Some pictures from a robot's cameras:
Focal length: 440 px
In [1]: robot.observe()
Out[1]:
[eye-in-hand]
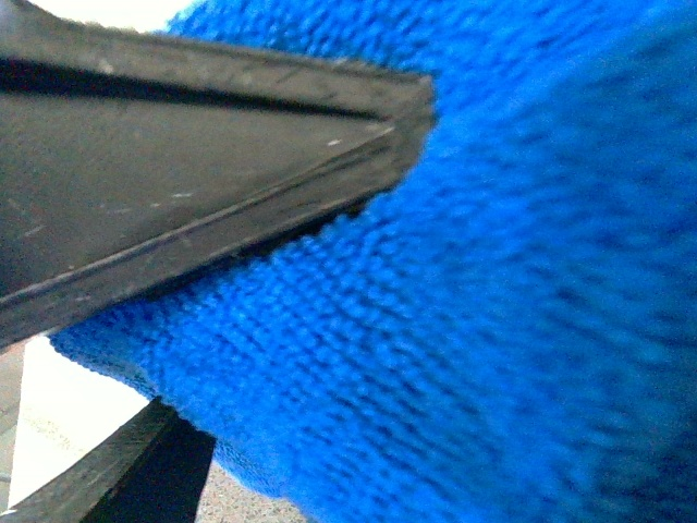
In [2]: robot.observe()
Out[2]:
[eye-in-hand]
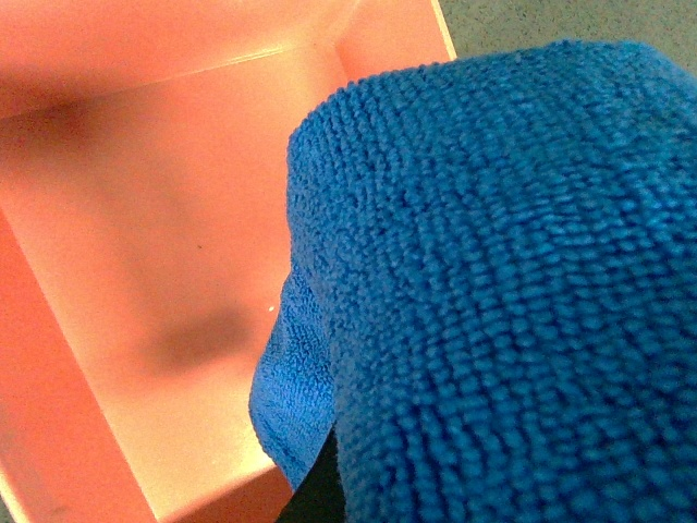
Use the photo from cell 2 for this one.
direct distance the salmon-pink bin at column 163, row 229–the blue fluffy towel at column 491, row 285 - 23.5 centimeters
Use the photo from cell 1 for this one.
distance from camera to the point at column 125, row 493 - 6.3 centimeters
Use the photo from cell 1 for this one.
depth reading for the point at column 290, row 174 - 6.0 centimeters
